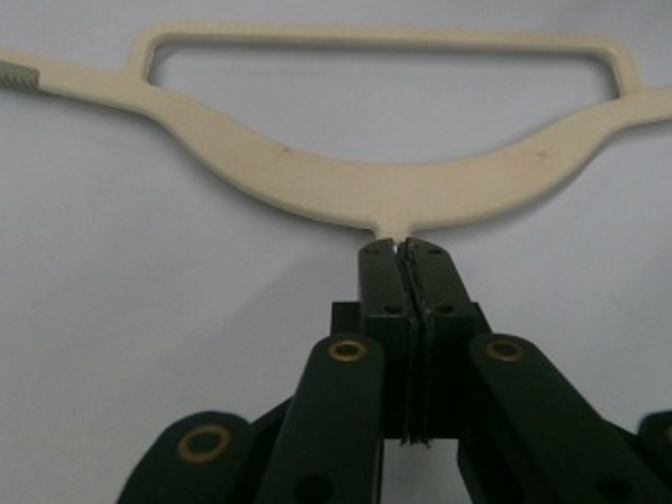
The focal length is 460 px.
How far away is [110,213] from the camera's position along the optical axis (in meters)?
0.127

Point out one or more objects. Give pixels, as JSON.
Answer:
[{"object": "hanger", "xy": [381, 190]}]

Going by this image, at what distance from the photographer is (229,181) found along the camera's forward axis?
127mm

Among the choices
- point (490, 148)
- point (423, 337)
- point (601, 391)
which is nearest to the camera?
point (423, 337)

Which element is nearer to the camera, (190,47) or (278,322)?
(278,322)

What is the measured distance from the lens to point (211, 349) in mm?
113

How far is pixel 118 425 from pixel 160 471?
64 mm

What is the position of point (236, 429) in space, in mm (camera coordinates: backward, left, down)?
(-59, 13, 23)

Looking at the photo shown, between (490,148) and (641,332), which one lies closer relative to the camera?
(641,332)

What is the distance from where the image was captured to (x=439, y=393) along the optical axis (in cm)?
7.6

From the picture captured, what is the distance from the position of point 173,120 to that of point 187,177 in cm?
1.8

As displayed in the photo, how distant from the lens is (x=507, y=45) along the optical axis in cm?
14.7

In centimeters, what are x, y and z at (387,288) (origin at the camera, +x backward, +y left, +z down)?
(-8.2, -0.9, 0.7)

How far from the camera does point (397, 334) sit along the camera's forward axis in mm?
75

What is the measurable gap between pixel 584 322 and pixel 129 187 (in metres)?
0.128

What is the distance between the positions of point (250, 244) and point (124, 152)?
0.158 ft

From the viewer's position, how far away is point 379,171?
0.111 meters

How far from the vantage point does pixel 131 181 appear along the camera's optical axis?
0.130 m
